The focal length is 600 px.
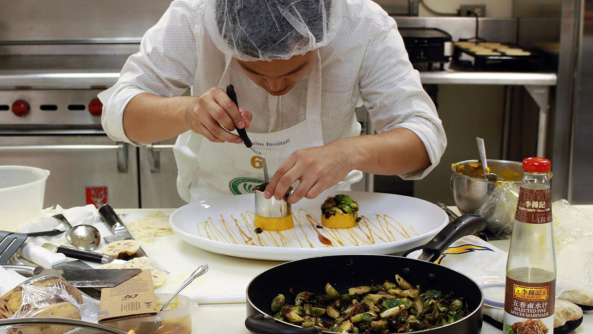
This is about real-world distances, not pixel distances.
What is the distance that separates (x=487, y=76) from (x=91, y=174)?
1.75 meters

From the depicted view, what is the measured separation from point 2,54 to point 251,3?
7.39 ft

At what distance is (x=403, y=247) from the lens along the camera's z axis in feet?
3.87

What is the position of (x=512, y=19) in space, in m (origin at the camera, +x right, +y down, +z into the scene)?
(1.10, -0.75, 3.08)

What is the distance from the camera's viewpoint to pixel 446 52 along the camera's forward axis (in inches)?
120

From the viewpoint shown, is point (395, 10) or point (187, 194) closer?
point (187, 194)

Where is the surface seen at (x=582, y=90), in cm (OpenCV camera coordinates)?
(123, -33, 259)

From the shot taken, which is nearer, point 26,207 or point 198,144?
point 26,207

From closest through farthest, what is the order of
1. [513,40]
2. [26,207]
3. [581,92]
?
[26,207] < [581,92] < [513,40]

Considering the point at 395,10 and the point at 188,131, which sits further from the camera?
the point at 395,10

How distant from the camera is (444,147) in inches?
62.5

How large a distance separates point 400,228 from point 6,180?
96 centimetres

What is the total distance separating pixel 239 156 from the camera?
1634mm

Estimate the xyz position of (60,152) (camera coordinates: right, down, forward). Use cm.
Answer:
(-100, -6, 257)

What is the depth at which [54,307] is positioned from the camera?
2.76 feet

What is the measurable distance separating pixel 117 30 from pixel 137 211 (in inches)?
70.1

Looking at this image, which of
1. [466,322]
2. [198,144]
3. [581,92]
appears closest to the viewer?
[466,322]

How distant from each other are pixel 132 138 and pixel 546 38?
2.05 metres

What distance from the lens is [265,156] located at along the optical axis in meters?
1.63

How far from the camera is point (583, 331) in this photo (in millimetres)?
913

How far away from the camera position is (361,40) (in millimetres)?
1575

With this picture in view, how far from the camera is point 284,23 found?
1.28 metres

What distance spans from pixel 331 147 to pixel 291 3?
321 mm
